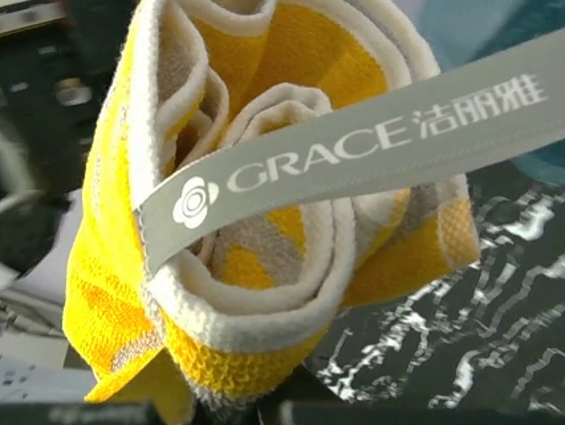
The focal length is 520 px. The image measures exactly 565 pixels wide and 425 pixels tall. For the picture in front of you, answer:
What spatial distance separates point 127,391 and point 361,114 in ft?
0.176

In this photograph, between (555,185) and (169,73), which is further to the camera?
(555,185)

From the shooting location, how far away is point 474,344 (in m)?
0.447

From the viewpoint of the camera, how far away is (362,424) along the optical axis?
35mm

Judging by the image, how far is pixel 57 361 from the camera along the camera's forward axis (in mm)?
815

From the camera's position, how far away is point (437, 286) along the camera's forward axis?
51.1cm

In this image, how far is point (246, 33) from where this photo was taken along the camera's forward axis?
10.6 centimetres

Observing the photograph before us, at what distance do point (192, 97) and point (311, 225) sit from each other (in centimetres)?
3.3

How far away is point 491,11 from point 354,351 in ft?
1.286

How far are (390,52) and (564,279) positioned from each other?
1.192 ft

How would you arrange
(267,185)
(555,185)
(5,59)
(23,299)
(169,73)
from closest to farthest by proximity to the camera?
1. (267,185)
2. (169,73)
3. (5,59)
4. (555,185)
5. (23,299)

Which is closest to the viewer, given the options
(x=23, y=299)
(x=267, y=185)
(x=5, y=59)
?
(x=267, y=185)

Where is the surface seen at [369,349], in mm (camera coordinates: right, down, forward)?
(91, 145, 552)

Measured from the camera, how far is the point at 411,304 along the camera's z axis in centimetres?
52.7

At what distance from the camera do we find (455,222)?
95 mm

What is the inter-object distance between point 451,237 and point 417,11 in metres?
0.574

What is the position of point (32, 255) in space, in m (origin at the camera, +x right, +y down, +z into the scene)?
(-0.180, 0.031, 0.358)

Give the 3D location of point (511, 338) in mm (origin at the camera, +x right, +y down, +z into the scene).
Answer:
(180, 99, 421)

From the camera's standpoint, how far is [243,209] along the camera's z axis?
0.073 metres

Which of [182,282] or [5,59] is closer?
[182,282]

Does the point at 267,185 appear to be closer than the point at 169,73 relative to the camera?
Yes

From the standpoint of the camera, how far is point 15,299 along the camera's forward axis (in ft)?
2.660

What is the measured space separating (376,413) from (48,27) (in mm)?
281
